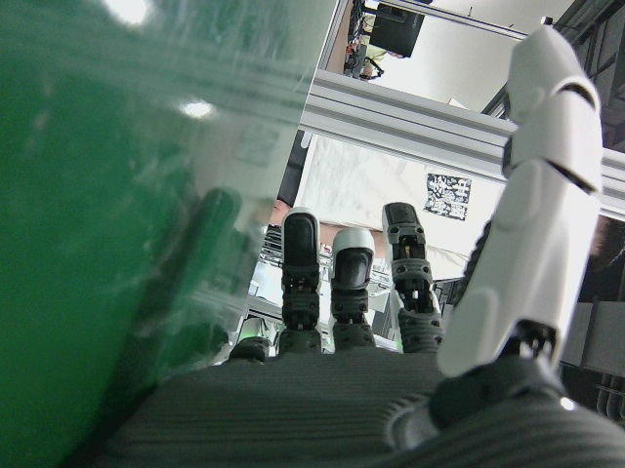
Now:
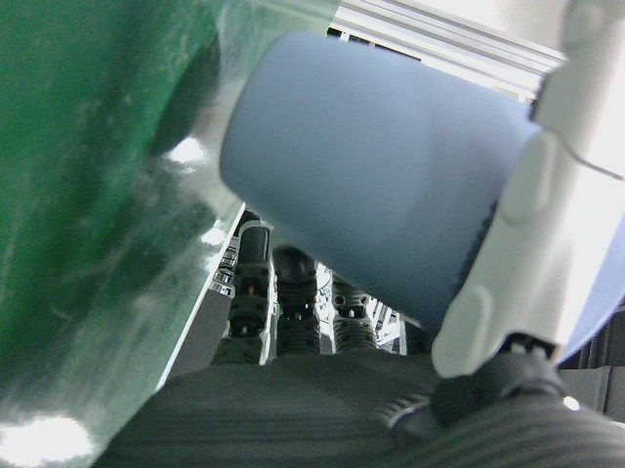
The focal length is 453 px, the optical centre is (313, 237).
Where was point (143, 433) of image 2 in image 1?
on the gripper
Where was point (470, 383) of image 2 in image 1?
on the gripper
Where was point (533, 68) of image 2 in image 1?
hidden
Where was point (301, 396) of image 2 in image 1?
on the gripper
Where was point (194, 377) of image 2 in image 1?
on the gripper
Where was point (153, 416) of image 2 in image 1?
on the gripper
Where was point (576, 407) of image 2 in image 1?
on the gripper
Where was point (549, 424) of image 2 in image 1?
on the gripper
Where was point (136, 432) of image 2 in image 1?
on the gripper
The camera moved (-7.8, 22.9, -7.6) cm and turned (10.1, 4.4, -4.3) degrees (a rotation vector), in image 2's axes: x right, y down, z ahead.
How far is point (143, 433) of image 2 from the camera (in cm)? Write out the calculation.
Match in image 1: it moves with the camera, so can't triangulate
Estimated depth ~ 9.1 cm
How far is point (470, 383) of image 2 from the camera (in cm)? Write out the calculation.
Match in image 1: it moves with the camera, so can't triangulate
Estimated depth ~ 7.9 cm
